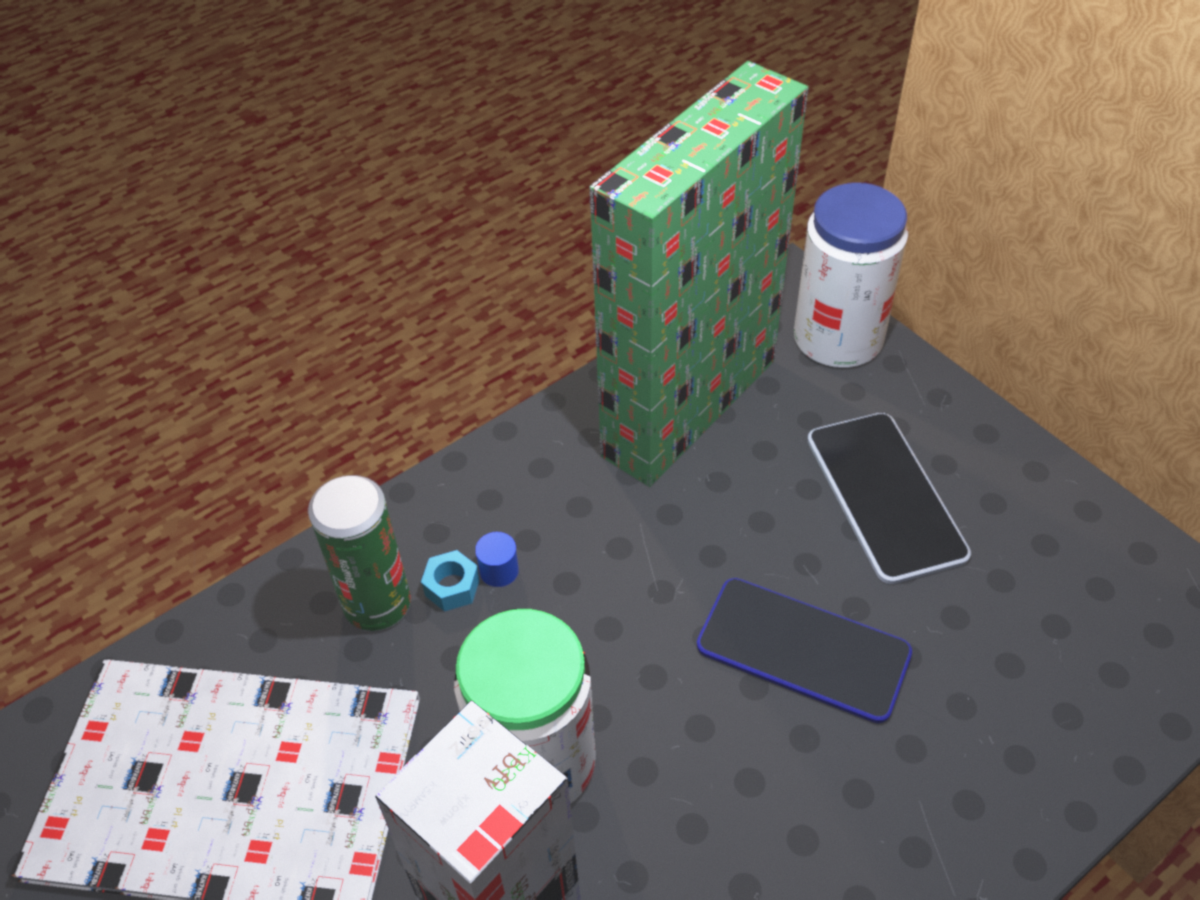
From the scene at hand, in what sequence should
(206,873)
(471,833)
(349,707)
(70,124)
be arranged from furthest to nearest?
(70,124), (349,707), (206,873), (471,833)

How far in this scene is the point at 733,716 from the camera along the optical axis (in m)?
0.887

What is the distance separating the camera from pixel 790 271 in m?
1.181

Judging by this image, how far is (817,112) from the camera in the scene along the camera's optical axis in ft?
8.472

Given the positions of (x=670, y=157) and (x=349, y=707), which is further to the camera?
(x=349, y=707)

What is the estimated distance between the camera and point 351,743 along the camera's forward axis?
869 millimetres

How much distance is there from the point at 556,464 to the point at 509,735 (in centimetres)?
40.3

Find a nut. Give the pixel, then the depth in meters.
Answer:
[445, 569], 0.962 meters

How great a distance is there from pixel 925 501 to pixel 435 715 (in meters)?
0.426

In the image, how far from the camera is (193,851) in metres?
0.822

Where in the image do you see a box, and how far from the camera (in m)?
(693,266), 0.878 m

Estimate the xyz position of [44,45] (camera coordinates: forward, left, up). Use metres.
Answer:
(2.818, 1.281, 0.933)

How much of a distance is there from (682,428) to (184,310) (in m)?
1.515

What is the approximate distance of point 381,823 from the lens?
2.728ft

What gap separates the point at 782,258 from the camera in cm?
100.2

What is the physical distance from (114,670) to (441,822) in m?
0.396

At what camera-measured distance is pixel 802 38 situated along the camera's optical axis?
2.757 metres

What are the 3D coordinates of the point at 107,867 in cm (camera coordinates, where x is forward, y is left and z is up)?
(81.7, 32.9, -27.9)

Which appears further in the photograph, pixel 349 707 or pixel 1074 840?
pixel 349 707
